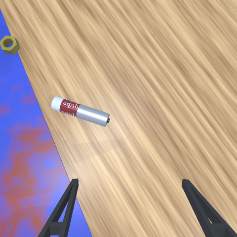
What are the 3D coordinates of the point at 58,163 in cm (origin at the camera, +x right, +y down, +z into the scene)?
(-4.5, 3.4, 15.3)

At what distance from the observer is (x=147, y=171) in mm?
155

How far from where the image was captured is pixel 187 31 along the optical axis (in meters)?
0.181

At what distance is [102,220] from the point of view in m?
0.147

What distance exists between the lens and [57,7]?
0.182m

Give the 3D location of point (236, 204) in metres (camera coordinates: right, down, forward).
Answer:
(0.084, 0.062, 0.152)

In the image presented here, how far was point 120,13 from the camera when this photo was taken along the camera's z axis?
0.182 meters

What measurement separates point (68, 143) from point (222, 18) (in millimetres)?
169

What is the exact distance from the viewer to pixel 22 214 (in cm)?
14.4

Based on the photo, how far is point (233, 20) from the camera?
18.4cm

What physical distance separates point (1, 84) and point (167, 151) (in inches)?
5.62

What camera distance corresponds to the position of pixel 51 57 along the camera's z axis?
6.76 inches

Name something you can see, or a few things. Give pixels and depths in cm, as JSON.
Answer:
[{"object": "battery", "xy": [80, 111], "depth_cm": 15.2}, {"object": "nut", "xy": [8, 41], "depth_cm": 16.9}]

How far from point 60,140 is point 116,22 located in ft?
0.367

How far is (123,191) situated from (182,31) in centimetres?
14.1
